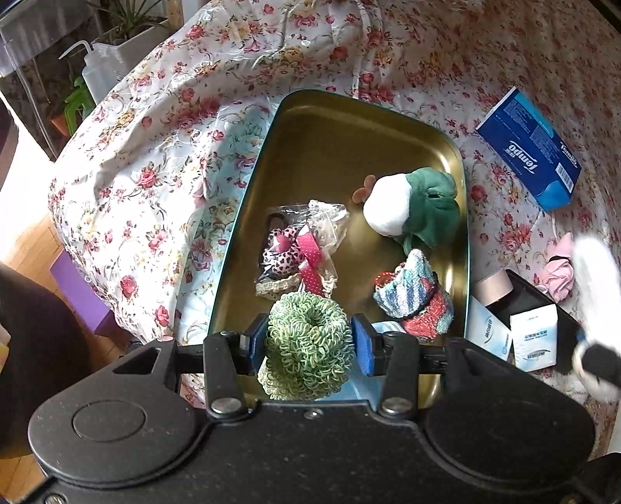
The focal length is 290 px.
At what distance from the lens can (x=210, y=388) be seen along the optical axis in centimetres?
6.6

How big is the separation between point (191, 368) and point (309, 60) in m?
0.33

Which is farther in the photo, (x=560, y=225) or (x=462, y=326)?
(x=560, y=225)

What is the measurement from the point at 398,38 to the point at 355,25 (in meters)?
0.06

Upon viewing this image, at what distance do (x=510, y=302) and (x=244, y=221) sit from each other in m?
0.27

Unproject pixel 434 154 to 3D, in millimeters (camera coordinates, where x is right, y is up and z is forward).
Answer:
(141, 115, 302)

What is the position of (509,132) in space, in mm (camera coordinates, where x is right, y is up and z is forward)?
(248, 152, 282)

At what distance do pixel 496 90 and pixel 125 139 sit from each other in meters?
0.56

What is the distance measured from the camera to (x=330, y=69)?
30.4 centimetres

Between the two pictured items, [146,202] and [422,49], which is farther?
[422,49]

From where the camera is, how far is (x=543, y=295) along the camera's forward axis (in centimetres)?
23.3

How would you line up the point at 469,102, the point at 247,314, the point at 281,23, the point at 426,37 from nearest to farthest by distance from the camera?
the point at 247,314, the point at 281,23, the point at 426,37, the point at 469,102

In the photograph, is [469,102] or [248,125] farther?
[469,102]

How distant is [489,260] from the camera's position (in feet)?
0.96

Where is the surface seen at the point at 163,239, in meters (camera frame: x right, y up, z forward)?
(-0.130, 0.011, 0.226)

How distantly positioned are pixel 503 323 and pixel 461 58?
42.2cm

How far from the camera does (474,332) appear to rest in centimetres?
23.0

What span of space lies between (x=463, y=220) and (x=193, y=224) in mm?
247

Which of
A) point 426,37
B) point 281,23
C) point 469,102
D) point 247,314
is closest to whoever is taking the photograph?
point 247,314

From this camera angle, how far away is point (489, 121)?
0.971 feet

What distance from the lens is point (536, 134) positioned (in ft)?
0.88

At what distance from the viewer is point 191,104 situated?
26.7 cm

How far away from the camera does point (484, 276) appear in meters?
0.29
